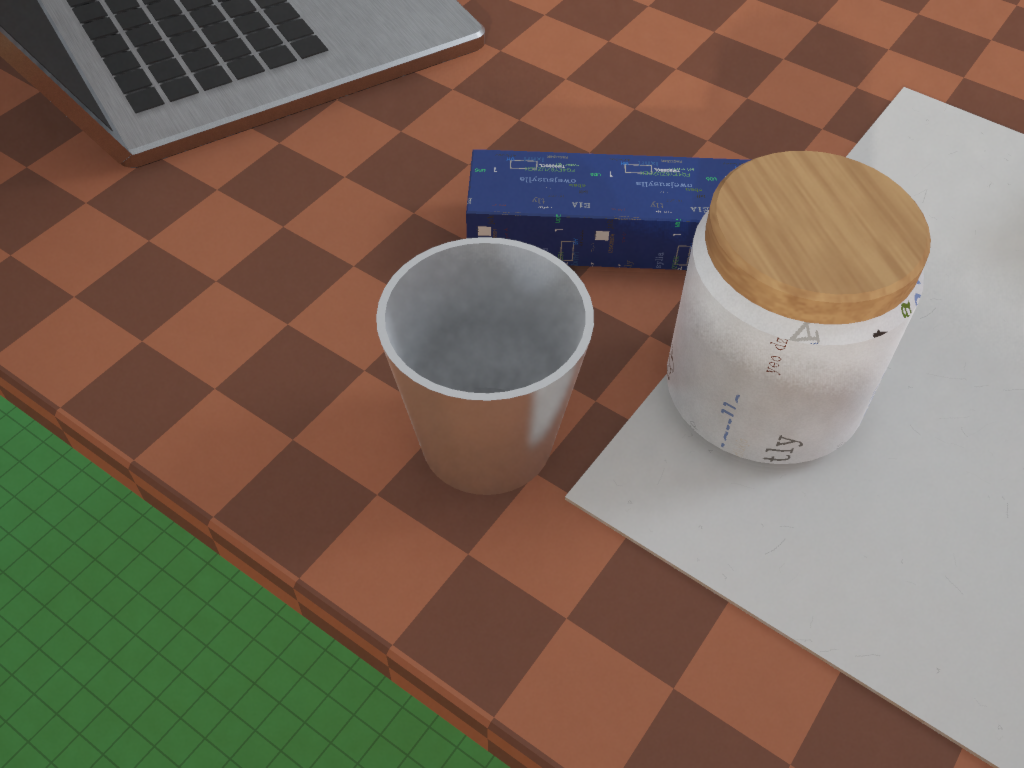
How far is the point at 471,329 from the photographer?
41.8 cm

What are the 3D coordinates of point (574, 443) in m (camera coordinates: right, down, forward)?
(0.026, 0.025, 0.429)

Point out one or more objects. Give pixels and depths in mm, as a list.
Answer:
- jar [794,304]: 348 mm

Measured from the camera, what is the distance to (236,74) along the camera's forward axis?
560 mm

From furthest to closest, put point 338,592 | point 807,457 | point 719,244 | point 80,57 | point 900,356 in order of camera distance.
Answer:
point 80,57 > point 900,356 > point 807,457 > point 338,592 > point 719,244

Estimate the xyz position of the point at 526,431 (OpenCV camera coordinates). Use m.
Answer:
(0.005, 0.017, 0.372)

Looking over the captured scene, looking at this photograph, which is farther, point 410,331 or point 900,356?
point 900,356

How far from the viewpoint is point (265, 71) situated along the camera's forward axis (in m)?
0.564

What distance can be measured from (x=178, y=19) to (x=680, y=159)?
0.308 metres

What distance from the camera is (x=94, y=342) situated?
18.09 inches

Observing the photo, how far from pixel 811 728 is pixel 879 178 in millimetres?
199

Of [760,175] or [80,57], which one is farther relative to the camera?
[80,57]

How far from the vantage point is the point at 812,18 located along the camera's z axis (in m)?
0.623

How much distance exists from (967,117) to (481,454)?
1.186 ft

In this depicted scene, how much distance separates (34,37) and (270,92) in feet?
0.380

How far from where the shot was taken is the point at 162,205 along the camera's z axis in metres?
0.515

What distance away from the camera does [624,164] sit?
19.13 inches

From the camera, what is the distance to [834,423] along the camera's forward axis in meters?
0.398
